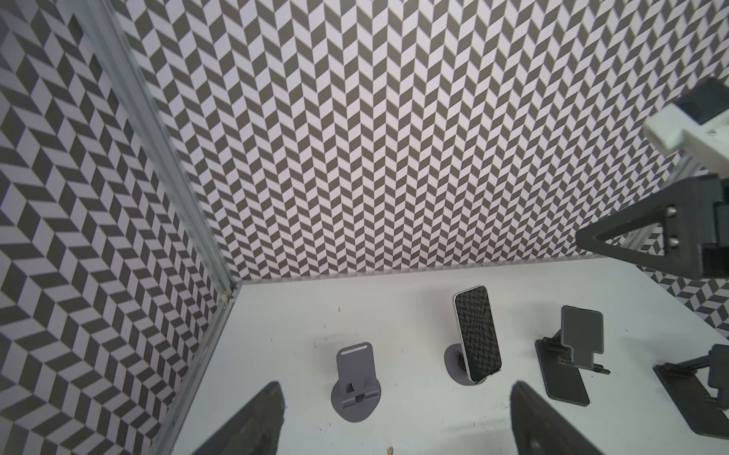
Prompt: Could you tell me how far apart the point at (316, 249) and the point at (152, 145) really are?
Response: 35.6 cm

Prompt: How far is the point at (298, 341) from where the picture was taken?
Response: 52.3 cm

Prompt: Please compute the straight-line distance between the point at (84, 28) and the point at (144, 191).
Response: 20.4 cm

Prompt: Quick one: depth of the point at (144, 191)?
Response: 42.8 cm

